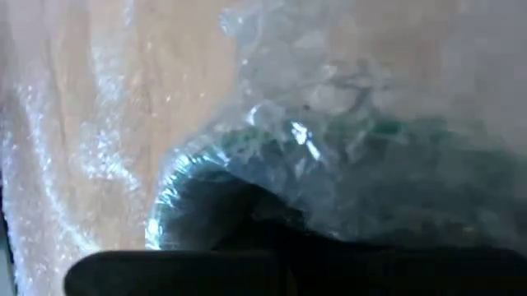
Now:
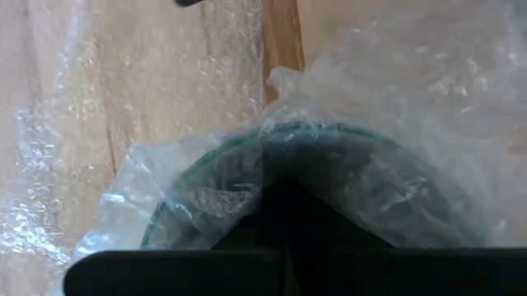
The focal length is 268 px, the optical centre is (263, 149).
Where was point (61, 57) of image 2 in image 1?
out of view
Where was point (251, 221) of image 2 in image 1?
on the gripper
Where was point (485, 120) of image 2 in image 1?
out of view
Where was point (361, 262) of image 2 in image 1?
on the gripper
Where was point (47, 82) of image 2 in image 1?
out of view
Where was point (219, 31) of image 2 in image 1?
out of view
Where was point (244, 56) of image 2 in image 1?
out of view
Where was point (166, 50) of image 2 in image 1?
out of view
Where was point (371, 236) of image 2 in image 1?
on the gripper
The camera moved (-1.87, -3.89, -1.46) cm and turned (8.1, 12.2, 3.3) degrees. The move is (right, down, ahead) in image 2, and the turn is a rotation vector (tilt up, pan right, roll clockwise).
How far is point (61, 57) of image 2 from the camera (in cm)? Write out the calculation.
Match in image 1: out of view, so can't triangulate
Depth: about 15.5 cm
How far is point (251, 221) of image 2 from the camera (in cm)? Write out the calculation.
Match in image 1: it moves with the camera, so can't triangulate
Depth: about 6.9 cm
